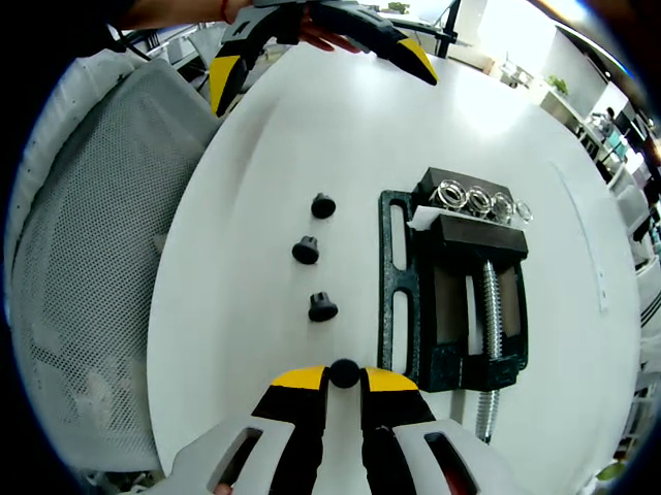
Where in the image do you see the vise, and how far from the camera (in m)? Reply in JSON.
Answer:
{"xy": [454, 299], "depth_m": 0.122}

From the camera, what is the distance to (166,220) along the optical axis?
18.2 centimetres

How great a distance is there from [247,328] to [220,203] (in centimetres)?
11.4

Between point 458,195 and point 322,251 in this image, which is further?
point 322,251

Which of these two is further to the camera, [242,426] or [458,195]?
[458,195]

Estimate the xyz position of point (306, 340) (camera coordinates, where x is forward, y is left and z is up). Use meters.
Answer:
(0.138, 0.022, -0.051)

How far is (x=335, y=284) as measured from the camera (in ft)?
0.497

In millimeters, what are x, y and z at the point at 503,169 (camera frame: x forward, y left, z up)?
(207, -211, 122)

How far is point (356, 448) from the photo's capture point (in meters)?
0.112

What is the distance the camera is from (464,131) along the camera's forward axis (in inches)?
8.92

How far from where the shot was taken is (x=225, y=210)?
0.556ft

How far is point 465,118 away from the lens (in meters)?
0.242

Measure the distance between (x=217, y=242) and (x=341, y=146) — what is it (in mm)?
148

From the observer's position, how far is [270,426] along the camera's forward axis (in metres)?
0.055

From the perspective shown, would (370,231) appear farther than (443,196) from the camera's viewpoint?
Yes

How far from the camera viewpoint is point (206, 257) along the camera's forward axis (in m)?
0.155

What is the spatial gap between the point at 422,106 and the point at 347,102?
0.364 feet

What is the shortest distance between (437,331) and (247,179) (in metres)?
0.197

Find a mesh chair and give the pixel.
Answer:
[93,308]
